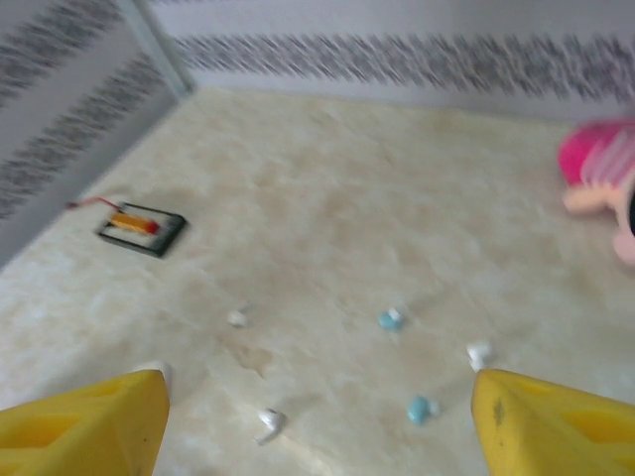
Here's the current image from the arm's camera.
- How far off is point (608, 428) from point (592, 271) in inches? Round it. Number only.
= 14
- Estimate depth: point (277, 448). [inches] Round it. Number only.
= 14
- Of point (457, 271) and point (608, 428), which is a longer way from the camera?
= point (457, 271)
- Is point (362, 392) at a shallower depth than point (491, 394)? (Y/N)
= N
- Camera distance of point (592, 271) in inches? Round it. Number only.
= 14
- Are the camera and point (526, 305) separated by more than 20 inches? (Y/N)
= N
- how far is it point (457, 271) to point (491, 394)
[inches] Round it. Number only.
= 13
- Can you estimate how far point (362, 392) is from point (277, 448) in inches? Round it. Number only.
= 4
